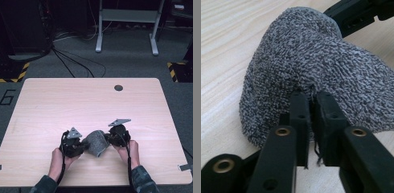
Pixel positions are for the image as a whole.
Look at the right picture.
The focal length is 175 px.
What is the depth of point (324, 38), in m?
0.098
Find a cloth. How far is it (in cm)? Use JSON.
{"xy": [318, 72], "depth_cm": 9.2}
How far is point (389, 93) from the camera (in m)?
0.094
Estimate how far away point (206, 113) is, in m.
0.138
